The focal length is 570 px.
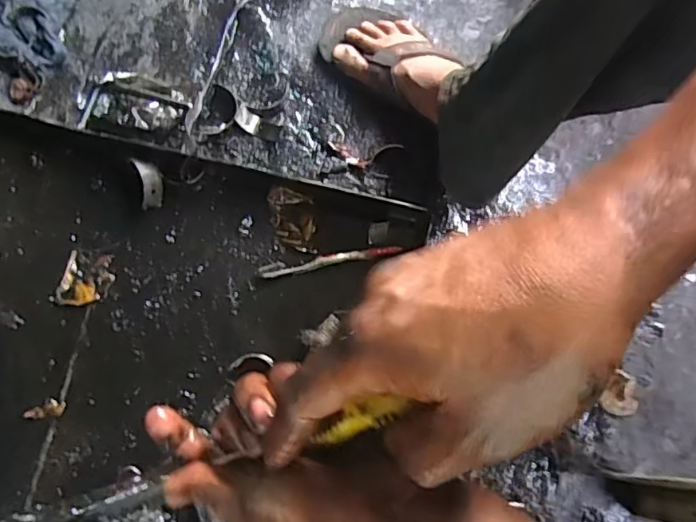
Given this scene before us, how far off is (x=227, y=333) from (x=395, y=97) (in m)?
0.36

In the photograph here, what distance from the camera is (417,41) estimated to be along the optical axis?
0.72 m

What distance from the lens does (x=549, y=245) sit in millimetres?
171

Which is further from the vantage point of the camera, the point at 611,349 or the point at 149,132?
the point at 149,132

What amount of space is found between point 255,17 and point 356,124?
0.20 metres

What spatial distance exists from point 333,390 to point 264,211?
50.6cm

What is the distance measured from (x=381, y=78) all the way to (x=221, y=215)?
0.26m

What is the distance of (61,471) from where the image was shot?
617mm

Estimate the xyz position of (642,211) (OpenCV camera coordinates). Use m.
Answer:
(0.082, -0.014, 0.162)

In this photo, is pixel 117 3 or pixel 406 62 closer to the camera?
pixel 406 62

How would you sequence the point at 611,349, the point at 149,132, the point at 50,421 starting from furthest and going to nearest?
1. the point at 149,132
2. the point at 50,421
3. the point at 611,349

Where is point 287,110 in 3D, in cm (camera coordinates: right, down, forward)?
(-7.8, -19.5, 73.3)

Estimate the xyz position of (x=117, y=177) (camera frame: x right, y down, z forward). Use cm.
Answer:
(-28.4, -10.3, 69.1)

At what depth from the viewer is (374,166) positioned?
715 millimetres

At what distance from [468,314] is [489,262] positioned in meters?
0.02

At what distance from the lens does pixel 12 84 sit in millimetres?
719

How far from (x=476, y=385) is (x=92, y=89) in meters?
0.65

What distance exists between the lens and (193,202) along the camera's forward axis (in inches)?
27.28

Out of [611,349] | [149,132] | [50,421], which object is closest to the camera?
[611,349]

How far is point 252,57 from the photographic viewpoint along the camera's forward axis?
0.75 metres

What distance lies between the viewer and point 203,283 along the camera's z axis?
0.67m

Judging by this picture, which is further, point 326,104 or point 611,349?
point 326,104

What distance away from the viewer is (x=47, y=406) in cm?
63.2
